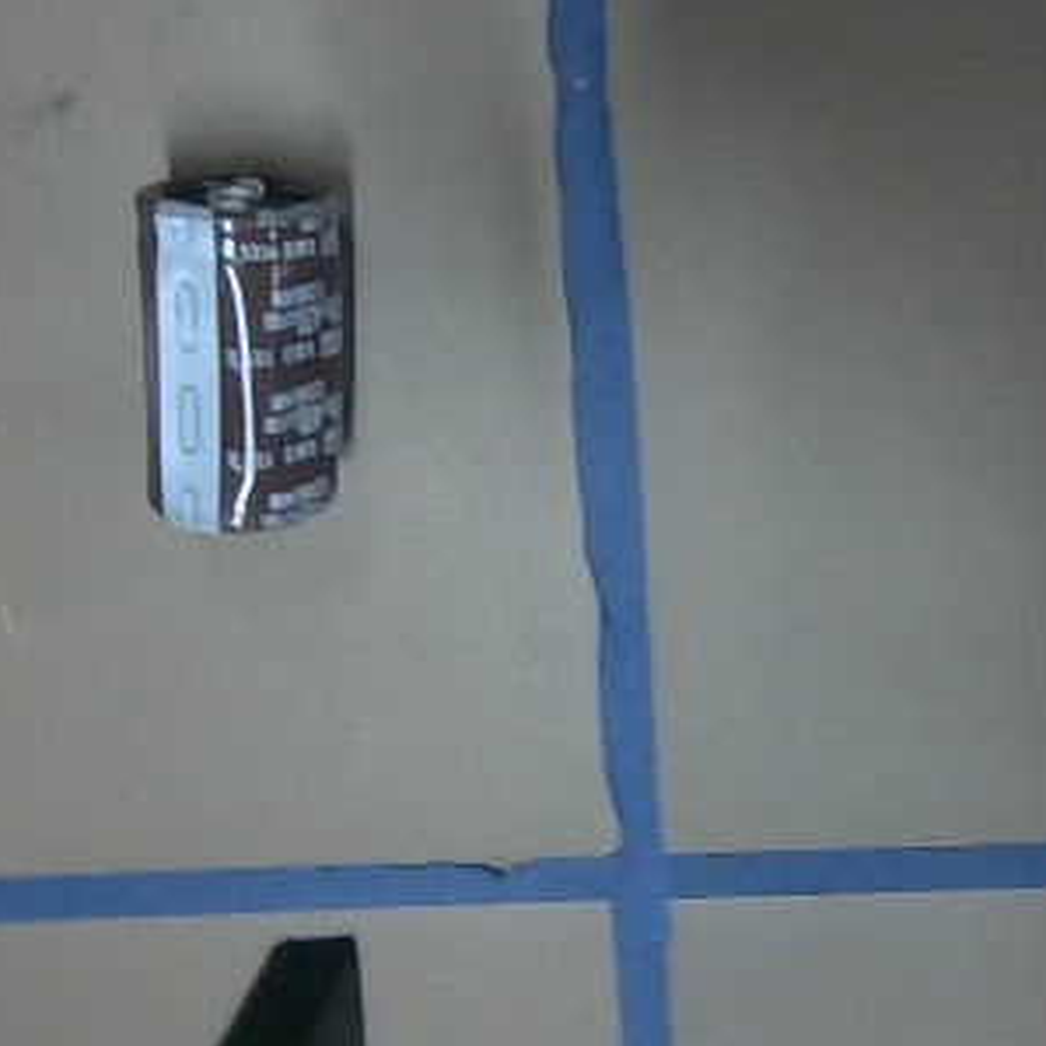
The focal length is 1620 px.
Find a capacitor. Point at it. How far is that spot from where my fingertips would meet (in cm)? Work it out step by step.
Where the fingertips would meet: pixel (841, 968), depth ≈ 16.0 cm
Capacitor: pixel (243, 257), depth ≈ 23.9 cm
Forward = object depth - fingertip depth = 23.9 - 16.0 = 7.9 cm
Right of the fingertips ≈ -8.3 cm
Down from the fingertips ≈ -7.6 cm
Distance = sqrt(forward^2 + right^2 + down^2) = sqrt(7.9^2 + (-8.3)^2 + (-7.6)^2) = 13.7 cm
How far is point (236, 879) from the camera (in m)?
0.30
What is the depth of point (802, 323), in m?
0.27
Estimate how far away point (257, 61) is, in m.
0.26
